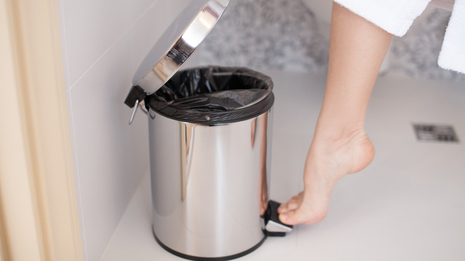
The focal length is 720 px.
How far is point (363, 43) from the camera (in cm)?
111.1
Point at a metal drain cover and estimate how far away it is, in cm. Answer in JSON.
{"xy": [435, 133], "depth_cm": 158.8}
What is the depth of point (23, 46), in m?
0.95
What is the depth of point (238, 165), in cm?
114.3
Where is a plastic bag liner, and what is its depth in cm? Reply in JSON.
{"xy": [214, 95], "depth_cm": 114.3}
